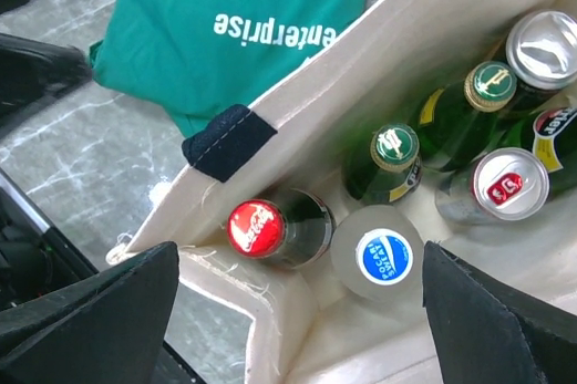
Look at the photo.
### Which side should the green bottle @ (572,139) be moved toward, right or left in this photo, to come in line with the gripper?
Left.

### To get to the green bottle @ (572,139), must the dark bottle @ (284,228) move right or left in the picture?
Right.

### Do the gripper's fingertips sit more than 2.8 centimeters away from the red cap @ (256,224), measured in a straight line? Answer yes or no.
Yes.

### Tell me whether the green bottle @ (572,139) has to head closer to the camera or farther from the camera to reach the red cap @ (256,224).
Closer.

### Could you work out how the canvas bag @ (342,370) must move to reach the dark bottle @ (284,228), in terms of the camera's left/right, up/down and forward/back? (Unit: centimetres)
3.0 centimeters to the left / 7.8 centimeters up / 2.7 centimeters back.

### To place the green bottle @ (572,139) at the red cap @ (256,224), would a person move it down or up in the picture?
Down.

